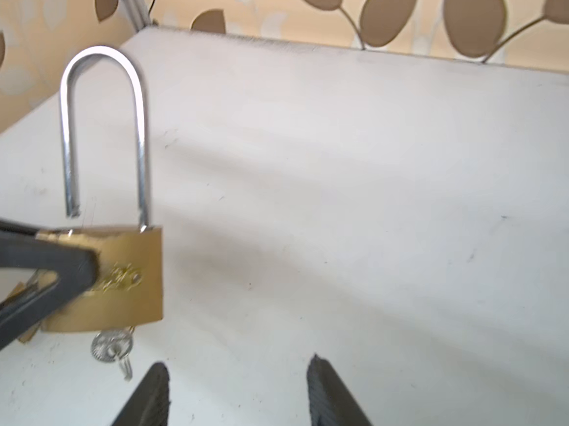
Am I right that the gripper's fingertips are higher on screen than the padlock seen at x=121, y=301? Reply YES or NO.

NO

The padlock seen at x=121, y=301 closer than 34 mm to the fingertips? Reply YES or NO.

NO

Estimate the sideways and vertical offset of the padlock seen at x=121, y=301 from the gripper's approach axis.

left by 55 mm; down by 28 mm

